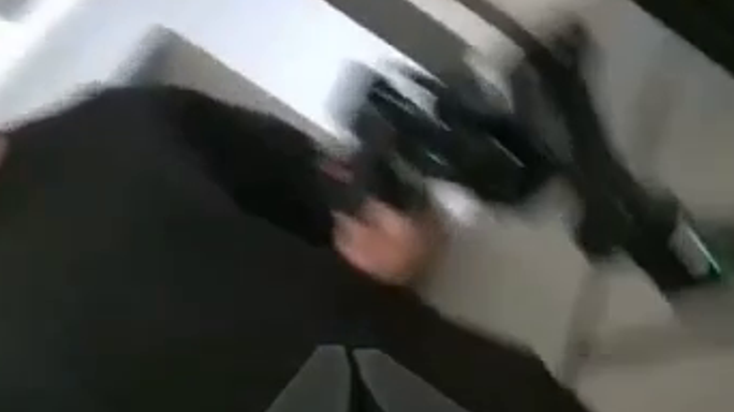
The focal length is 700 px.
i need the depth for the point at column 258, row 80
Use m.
3.17
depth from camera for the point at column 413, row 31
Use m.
3.55
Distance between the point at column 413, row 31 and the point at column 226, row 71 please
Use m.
0.99
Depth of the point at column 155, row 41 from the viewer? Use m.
2.98
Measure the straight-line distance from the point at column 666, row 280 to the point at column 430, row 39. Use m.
2.97
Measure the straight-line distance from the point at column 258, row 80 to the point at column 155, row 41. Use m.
0.48
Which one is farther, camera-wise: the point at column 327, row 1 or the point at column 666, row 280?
point at column 327, row 1
